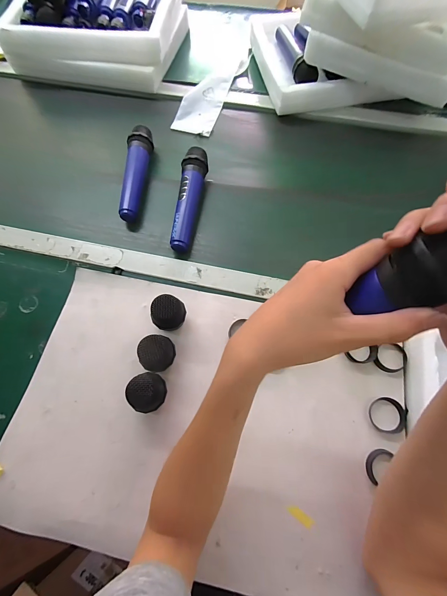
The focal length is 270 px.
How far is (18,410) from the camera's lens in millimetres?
374

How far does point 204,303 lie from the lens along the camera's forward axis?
415mm

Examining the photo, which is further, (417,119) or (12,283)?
(417,119)

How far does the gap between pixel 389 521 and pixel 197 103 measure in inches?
29.85

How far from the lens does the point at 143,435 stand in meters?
0.359

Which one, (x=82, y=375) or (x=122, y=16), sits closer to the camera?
(x=82, y=375)

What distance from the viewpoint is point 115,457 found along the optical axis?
0.353 m

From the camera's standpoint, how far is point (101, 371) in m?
0.387

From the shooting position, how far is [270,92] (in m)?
0.591

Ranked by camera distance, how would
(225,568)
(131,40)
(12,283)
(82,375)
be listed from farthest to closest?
(131,40), (12,283), (82,375), (225,568)

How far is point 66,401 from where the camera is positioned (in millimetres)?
379

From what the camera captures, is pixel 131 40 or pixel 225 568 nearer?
pixel 225 568

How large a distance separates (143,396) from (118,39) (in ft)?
2.342

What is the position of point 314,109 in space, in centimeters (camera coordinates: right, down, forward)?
(19.6, -40.4, 58.4)

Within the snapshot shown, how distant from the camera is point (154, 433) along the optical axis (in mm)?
362

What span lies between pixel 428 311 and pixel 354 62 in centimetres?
59.7

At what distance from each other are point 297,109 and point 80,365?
0.646 meters

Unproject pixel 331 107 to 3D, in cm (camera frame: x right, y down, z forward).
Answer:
(23.2, -40.7, 58.3)

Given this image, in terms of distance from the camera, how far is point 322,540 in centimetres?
31.9

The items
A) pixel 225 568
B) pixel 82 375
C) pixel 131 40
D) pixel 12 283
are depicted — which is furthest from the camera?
pixel 131 40

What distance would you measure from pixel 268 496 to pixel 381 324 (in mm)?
291

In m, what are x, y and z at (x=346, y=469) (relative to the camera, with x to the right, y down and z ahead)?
(0.155, 0.216, 0.343)

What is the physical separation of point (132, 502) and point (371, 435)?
1.029 ft
